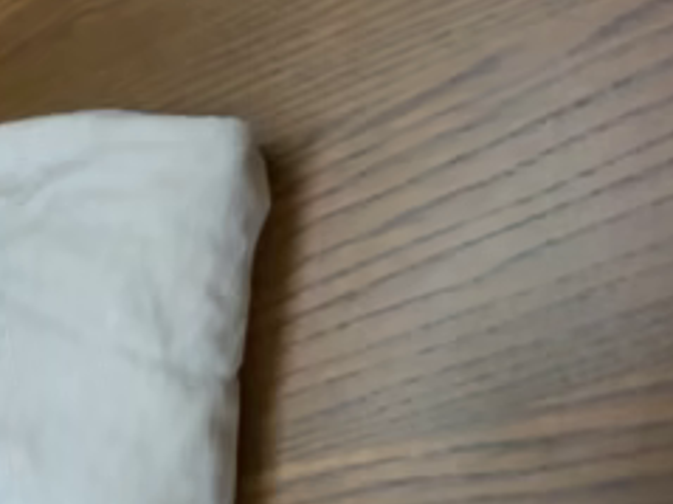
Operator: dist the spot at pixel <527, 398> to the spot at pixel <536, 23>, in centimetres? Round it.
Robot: 13 cm.
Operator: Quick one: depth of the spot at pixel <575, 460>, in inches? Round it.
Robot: 13 in.
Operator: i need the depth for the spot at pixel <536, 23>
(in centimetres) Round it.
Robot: 33 cm.
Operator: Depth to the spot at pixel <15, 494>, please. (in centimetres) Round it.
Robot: 31 cm.
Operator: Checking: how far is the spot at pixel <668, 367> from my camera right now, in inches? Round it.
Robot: 13 in.
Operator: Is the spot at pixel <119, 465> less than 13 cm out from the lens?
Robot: Nope.
